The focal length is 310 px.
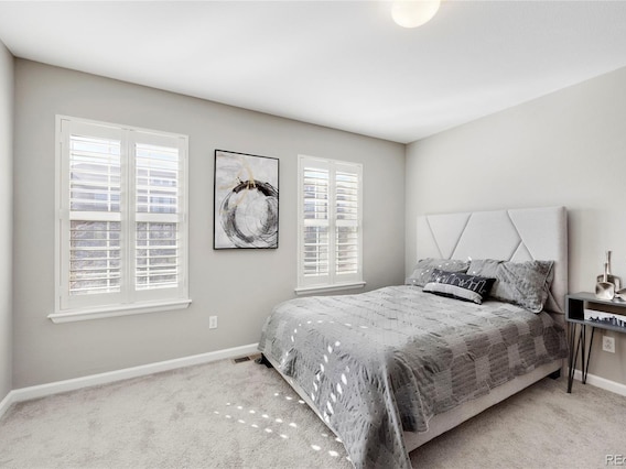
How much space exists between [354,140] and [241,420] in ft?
10.7

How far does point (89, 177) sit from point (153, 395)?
1809 millimetres

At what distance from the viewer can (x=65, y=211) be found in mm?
2526

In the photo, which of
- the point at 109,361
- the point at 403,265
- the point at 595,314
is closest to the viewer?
the point at 595,314

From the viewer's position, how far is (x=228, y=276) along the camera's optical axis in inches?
126

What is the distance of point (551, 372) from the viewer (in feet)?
8.32

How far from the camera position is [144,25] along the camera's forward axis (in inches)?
79.7

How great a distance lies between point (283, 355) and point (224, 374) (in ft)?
2.37

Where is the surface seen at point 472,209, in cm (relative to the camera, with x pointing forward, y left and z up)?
(351, -184, 28)

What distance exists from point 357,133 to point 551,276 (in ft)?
8.64

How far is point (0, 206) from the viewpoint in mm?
2213

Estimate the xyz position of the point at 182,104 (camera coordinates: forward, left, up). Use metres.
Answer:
(2.99, 1.23, 1.23)

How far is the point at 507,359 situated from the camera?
2.12m

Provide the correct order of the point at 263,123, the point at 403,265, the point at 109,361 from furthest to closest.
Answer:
the point at 403,265 → the point at 263,123 → the point at 109,361

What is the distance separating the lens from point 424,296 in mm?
2980

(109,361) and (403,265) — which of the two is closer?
(109,361)

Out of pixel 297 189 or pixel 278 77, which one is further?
pixel 297 189

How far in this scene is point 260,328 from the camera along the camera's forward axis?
3.37m

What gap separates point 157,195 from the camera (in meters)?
2.85

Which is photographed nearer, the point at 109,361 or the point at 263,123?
the point at 109,361

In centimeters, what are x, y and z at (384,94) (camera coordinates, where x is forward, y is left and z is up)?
(289, -67, 132)

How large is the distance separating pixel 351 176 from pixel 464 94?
5.11 feet

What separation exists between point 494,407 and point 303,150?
300 centimetres
